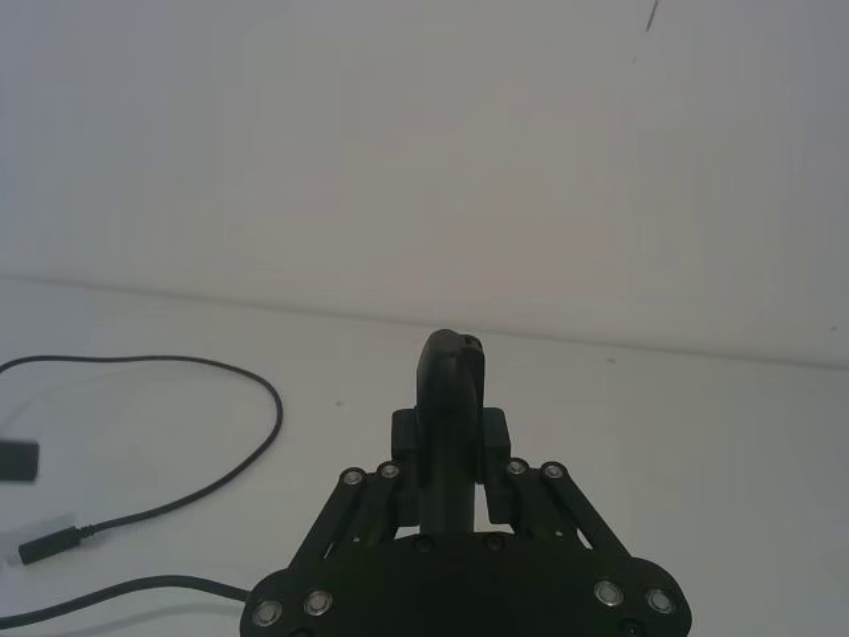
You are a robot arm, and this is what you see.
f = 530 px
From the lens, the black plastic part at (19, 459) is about 0.38m away.
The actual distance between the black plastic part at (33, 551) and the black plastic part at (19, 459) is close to 0.11m.
